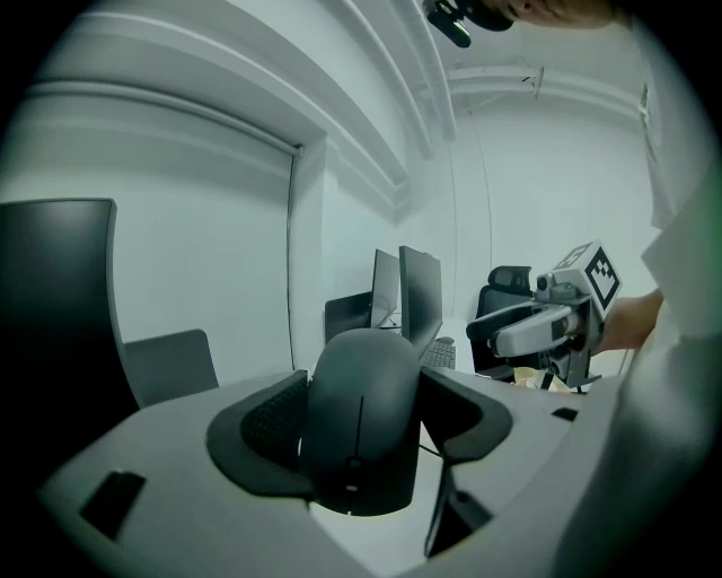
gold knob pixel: not in view
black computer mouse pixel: x=364, y=421
